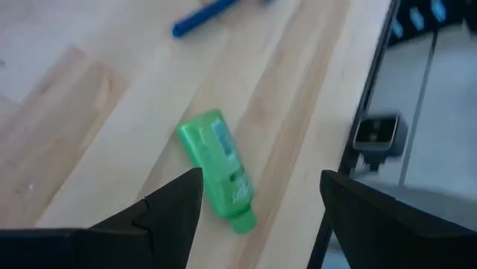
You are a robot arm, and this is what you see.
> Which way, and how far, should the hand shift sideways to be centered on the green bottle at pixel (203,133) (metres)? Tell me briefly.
Something like 0.038 metres left.
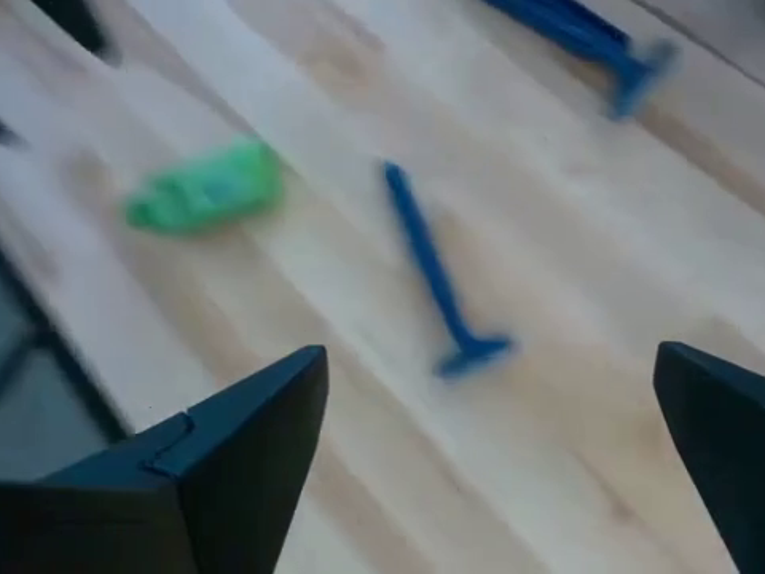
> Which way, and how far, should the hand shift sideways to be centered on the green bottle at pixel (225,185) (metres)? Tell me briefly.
Something like 0.135 metres left.
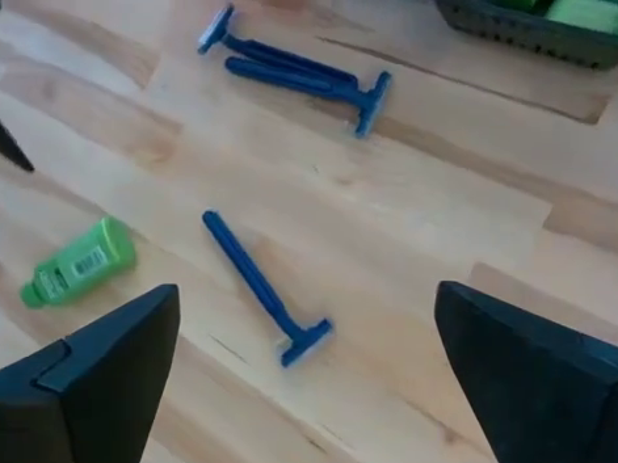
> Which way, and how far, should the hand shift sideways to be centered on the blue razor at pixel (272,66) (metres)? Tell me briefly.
Something like 0.014 metres left.
